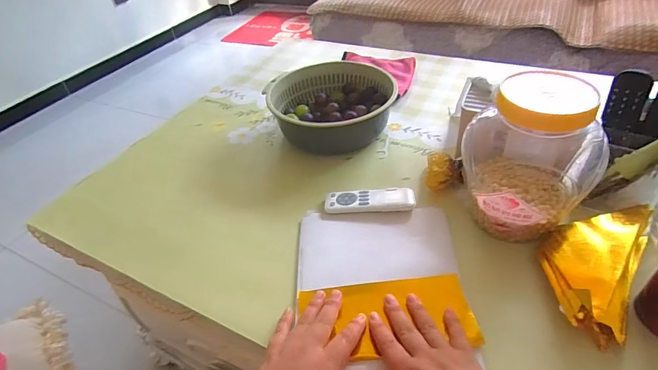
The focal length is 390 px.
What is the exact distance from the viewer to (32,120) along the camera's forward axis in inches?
78.18

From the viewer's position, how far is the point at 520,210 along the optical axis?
430 mm

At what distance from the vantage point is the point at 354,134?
2.190 ft

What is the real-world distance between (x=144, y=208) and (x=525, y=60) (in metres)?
1.16

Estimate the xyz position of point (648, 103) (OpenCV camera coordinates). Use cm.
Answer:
(41.0, -10.5, 49.7)

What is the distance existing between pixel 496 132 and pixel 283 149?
14.00 inches

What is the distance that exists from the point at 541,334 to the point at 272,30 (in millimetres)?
2713

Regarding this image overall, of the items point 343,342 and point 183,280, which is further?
point 183,280

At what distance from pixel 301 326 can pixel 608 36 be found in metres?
1.23

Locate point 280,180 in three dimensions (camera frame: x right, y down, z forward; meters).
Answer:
(-0.080, -0.007, 0.640)

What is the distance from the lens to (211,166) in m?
0.65

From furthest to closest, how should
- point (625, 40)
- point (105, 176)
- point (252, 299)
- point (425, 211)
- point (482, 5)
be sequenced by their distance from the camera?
point (482, 5)
point (625, 40)
point (105, 176)
point (425, 211)
point (252, 299)

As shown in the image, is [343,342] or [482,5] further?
[482,5]

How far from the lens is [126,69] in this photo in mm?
2465

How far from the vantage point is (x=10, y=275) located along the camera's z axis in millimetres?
1213

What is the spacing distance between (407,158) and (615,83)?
297mm

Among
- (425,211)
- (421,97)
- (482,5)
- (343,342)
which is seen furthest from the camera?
(482,5)

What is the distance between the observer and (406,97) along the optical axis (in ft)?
2.60

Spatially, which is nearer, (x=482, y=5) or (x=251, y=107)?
(x=251, y=107)

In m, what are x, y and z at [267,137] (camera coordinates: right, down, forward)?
(-0.115, -0.089, 0.730)

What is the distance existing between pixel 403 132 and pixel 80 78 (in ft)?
7.70

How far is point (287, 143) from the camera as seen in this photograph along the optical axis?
70.9cm

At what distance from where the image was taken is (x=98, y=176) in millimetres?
604
